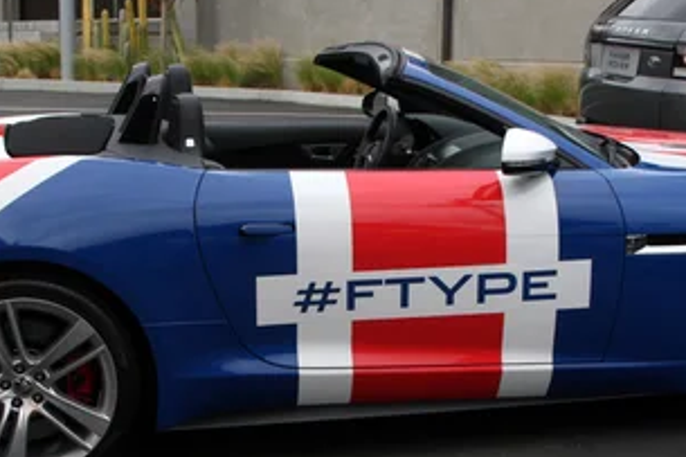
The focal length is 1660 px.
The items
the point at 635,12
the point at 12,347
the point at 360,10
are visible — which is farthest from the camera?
the point at 360,10

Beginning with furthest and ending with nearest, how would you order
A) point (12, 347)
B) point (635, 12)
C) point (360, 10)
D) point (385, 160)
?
point (360, 10) → point (635, 12) → point (385, 160) → point (12, 347)

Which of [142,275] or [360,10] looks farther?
[360,10]

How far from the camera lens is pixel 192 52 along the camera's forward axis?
80.6ft

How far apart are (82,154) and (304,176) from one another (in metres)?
0.71

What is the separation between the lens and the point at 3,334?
16.3 ft

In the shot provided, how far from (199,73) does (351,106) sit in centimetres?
422

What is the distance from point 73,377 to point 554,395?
5.27 ft

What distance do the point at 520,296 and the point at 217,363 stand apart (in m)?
1.01

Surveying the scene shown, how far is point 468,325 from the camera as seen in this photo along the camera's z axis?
5.34 meters

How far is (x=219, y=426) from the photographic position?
5.27m

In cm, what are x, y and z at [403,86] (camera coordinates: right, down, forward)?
(20, -47, 556)

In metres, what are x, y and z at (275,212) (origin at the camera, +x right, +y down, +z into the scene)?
(-0.21, -0.05, 5.17)

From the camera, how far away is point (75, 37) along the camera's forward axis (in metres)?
27.0

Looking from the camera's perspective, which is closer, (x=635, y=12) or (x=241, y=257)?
(x=241, y=257)

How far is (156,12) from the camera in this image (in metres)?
27.1

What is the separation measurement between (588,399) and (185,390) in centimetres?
141

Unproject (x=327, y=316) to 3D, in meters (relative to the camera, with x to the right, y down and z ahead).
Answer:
(-0.05, 0.28, 5.22)

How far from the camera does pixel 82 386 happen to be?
5.10 metres

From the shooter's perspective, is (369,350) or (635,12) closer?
(369,350)

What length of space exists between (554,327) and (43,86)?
66.1 feet

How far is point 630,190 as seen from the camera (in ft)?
18.1

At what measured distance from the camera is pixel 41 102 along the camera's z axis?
21.8 meters
